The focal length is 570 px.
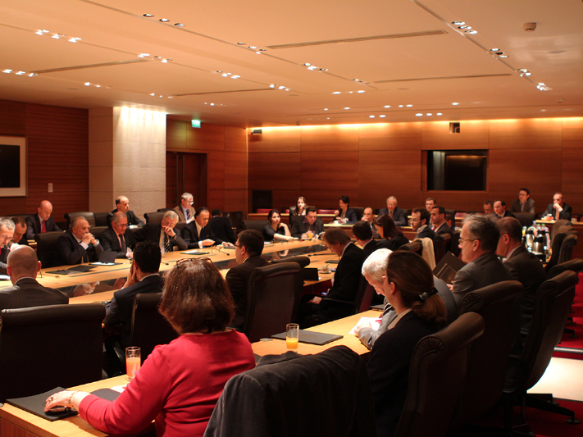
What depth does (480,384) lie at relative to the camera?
9.91 feet

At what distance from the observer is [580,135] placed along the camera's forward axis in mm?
12745

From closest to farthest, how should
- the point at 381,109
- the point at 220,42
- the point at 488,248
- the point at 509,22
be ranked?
the point at 488,248 → the point at 509,22 → the point at 220,42 → the point at 381,109

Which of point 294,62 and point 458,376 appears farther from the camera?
point 294,62

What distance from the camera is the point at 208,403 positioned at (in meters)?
1.90

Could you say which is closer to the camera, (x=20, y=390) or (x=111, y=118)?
(x=20, y=390)

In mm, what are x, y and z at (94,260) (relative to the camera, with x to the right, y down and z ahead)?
(-2317, 493, 6716)

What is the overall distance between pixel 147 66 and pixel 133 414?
6.03 metres

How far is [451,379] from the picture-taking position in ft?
7.37

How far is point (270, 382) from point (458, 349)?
100 cm

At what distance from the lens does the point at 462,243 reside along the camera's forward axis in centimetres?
399

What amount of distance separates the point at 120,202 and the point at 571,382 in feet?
23.9

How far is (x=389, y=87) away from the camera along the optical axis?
857 centimetres

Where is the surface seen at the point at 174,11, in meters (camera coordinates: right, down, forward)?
(-0.98, -1.73, 4.77)

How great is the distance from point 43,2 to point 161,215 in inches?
196

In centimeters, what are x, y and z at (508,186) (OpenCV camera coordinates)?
(522, -77, 1354)

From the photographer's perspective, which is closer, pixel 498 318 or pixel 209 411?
pixel 209 411

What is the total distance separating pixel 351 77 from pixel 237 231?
17.2 feet

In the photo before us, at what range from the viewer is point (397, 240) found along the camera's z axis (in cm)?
676

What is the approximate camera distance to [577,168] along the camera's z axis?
1282 cm

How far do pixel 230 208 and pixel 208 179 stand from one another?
3.93ft

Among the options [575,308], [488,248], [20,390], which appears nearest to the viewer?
[20,390]

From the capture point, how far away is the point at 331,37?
5577 millimetres
